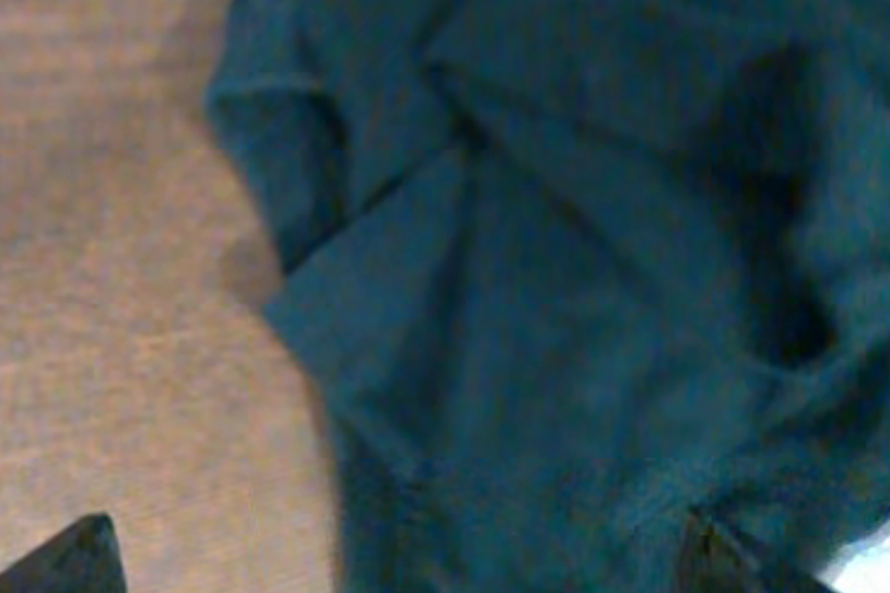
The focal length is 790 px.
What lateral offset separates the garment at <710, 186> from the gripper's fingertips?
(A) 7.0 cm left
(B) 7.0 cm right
(B)
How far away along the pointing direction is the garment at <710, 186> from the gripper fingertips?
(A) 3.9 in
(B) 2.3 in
(A)
